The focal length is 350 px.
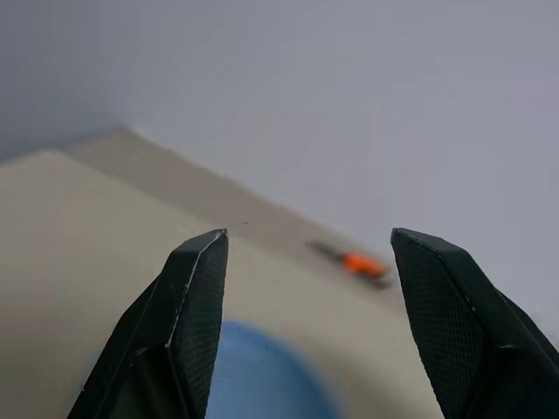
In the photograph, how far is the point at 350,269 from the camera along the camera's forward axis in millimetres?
584

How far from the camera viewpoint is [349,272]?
22.86 inches

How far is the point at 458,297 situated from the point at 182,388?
0.178ft

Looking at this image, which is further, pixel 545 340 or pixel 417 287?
pixel 417 287

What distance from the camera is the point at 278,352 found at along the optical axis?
305mm

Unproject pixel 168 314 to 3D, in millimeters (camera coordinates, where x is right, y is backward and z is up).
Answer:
(-20, -62, -19)

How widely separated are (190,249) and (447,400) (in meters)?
0.063

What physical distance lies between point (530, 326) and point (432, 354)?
22 mm

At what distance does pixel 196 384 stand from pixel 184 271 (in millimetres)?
23

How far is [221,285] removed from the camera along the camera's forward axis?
0.307 feet

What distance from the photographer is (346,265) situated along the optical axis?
0.588 m

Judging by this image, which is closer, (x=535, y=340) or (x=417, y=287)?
(x=535, y=340)

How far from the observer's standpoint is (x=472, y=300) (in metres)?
0.063

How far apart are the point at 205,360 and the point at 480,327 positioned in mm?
54

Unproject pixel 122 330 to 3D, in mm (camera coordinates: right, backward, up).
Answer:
(-28, -62, -22)

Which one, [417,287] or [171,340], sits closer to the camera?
[171,340]

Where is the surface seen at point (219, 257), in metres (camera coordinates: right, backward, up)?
(-0.016, -0.092, -0.012)

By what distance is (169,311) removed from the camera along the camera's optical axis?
63 millimetres

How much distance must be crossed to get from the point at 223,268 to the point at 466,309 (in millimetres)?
60

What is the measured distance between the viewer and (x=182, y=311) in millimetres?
63

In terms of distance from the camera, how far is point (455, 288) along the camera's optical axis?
6.7 cm
